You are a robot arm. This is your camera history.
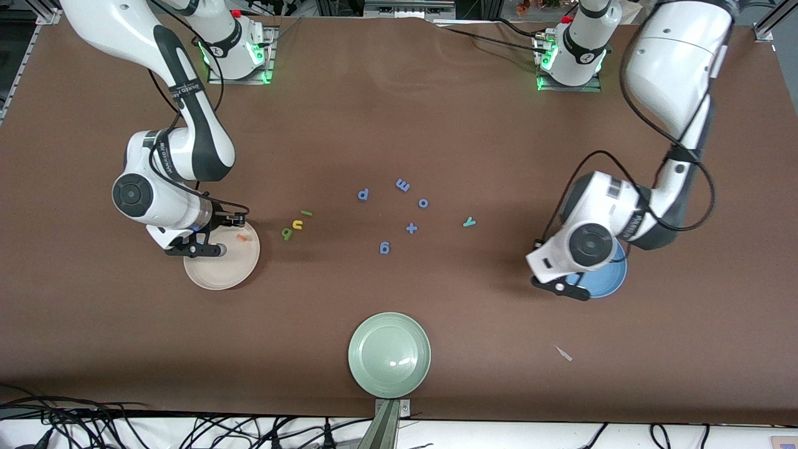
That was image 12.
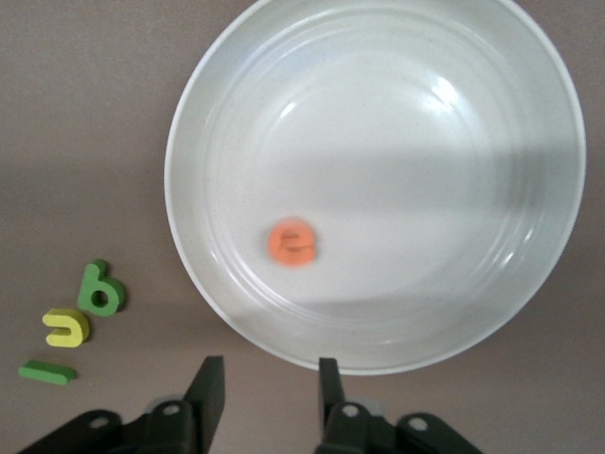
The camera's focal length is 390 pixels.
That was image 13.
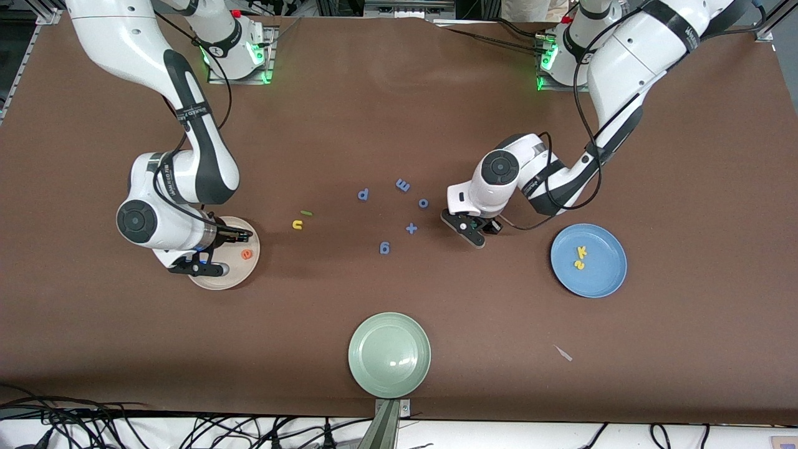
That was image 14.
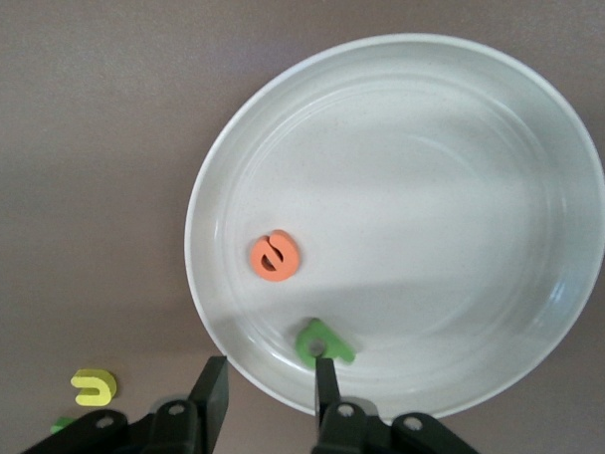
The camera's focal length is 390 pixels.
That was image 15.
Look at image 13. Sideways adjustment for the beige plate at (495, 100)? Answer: Right: 0.106 m
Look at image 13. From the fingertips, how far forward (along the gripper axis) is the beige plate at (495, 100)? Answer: ~0.033 m
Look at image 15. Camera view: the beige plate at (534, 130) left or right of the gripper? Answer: Right
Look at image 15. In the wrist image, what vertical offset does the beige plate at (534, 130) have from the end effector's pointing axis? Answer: Up: 0.107 m
